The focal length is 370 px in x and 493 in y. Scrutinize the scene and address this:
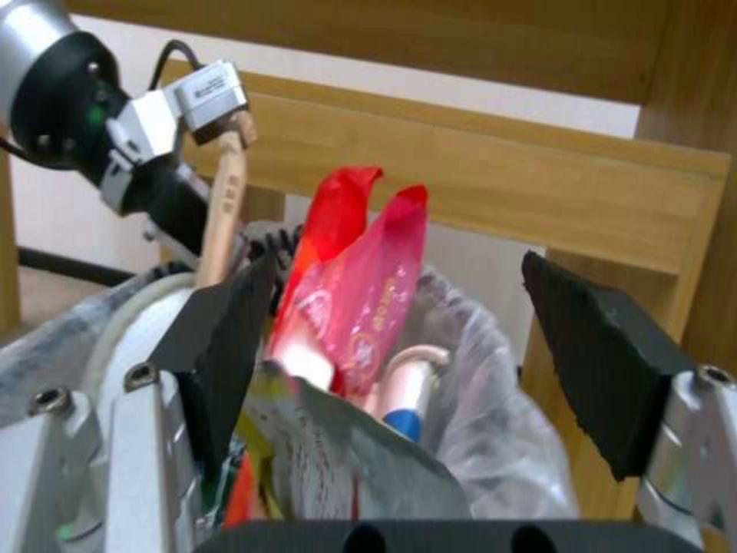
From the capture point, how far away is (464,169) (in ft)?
1.18

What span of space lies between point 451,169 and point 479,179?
2.7cm

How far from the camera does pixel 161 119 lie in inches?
7.66

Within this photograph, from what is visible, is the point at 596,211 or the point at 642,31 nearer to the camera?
the point at 596,211

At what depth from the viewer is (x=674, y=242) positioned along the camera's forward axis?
13.53 inches

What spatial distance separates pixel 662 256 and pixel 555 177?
11.5 cm

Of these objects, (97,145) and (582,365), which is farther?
(97,145)

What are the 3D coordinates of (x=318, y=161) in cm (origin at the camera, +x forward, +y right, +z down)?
(37.8, -5.3, -8.6)

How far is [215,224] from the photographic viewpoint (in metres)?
0.17

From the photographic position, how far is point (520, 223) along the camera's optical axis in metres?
0.36

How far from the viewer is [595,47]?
1.890ft

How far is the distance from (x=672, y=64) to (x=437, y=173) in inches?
17.42

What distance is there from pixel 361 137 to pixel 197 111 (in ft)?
0.62

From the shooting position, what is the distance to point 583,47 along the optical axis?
22.86 inches

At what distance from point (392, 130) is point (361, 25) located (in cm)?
36.1

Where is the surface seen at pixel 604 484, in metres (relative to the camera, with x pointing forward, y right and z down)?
(0.461, 0.290, 0.196)

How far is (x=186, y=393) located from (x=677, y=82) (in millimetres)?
697

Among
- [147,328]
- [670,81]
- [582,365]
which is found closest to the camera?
[582,365]

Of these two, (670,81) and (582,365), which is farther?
(670,81)

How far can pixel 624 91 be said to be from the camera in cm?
59.3

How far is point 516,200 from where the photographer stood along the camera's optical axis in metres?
0.36

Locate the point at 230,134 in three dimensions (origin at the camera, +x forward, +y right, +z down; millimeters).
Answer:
(210, -80, -60)

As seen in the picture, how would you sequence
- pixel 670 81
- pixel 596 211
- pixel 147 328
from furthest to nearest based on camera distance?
pixel 670 81 → pixel 596 211 → pixel 147 328
